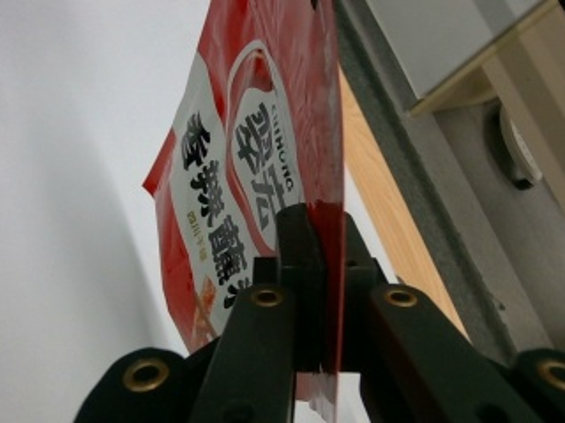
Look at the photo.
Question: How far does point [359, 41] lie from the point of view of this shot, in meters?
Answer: Somewhere near 1.599 m.

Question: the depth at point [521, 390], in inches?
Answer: About 2.2 in.

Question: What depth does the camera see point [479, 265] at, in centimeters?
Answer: That's 143.6 cm.

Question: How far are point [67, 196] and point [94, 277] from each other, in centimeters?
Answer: I get 7.3 cm.

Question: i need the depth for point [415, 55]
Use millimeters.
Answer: Close to 1461 mm.

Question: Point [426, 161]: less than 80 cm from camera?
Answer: no

